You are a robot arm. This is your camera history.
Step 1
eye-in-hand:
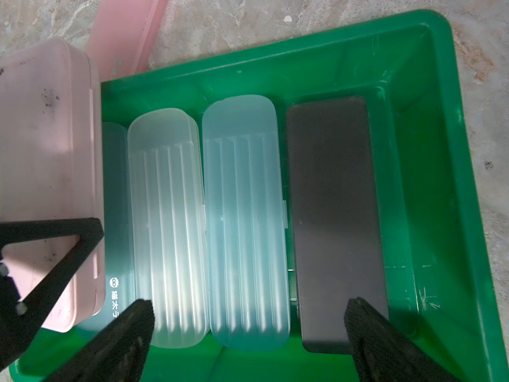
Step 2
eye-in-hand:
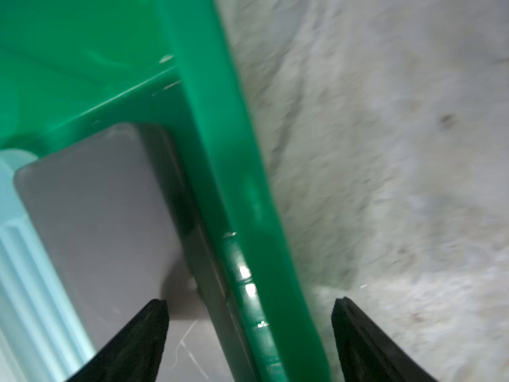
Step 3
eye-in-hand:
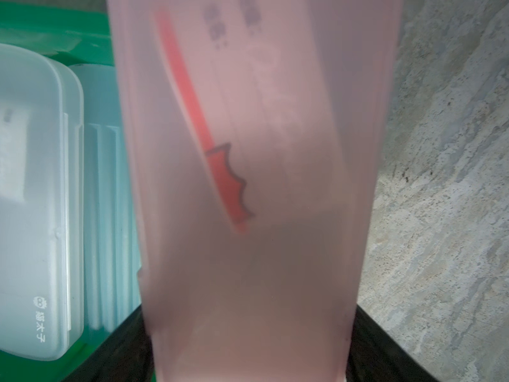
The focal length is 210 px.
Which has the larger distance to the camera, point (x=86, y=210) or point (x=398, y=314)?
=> point (x=398, y=314)
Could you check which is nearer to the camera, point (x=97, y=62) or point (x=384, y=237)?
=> point (x=97, y=62)
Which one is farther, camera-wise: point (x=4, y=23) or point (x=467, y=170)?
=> point (x=467, y=170)
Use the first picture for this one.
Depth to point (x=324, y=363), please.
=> around 18.1 centimeters
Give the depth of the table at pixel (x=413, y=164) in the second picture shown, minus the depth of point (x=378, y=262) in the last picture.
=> -7.7 centimeters
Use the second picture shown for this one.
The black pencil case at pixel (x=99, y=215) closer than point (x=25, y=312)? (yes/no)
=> yes
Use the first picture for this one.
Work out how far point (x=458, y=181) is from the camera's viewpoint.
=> around 14.4 centimeters
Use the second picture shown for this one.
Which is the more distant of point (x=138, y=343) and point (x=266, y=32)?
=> point (x=266, y=32)
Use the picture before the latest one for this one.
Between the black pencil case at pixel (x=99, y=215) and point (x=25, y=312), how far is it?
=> around 11.0 centimeters
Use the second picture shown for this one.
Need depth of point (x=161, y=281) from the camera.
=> around 8.6 centimeters
